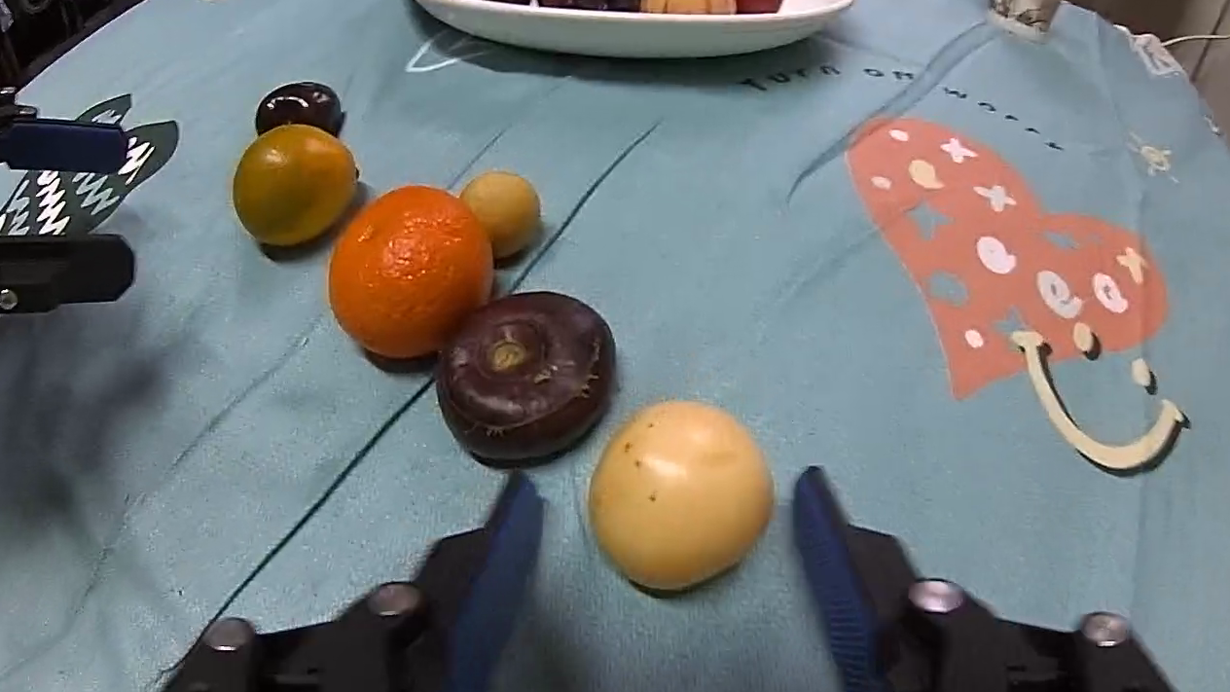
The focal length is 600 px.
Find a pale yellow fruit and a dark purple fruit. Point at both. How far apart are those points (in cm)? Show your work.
Pale yellow fruit: pixel (681, 494), depth: about 10.2 cm
Dark purple fruit: pixel (525, 378), depth: about 12.8 cm
Gap in the image plane: about 3.8 cm
Depth gap = 12.8 - 10.2 = 2.6 cm
Distance = sqrt(gap in the image plane^2 + depth gap^2) = sqrt(3.8^2 + 2.6^2) = 4.6 cm
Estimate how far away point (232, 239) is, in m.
0.164
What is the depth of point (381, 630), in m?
0.066
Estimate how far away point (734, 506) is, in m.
0.104
